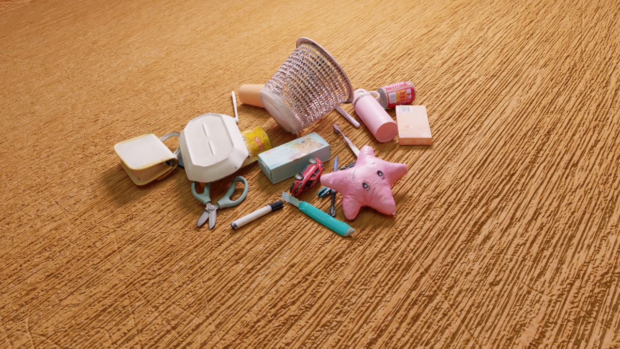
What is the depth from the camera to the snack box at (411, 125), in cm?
121.2
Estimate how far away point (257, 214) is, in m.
0.999
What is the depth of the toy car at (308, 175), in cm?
106.3
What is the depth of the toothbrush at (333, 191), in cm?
104.3
